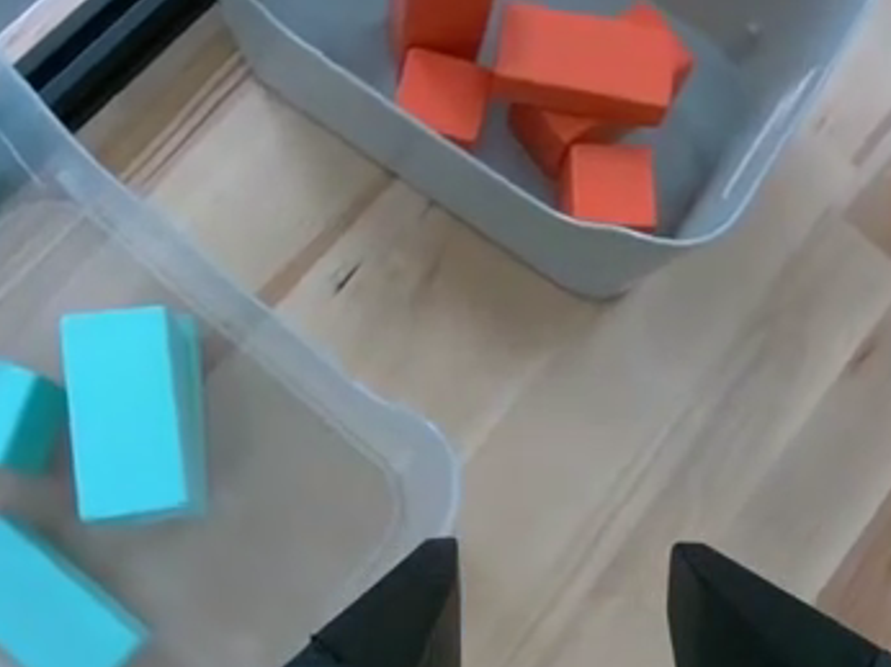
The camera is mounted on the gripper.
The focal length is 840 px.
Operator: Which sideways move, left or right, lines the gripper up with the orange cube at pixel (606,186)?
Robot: Right
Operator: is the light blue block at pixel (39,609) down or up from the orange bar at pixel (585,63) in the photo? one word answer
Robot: Down
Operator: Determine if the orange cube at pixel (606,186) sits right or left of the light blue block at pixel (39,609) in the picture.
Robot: Right
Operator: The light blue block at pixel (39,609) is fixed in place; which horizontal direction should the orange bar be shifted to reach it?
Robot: Left
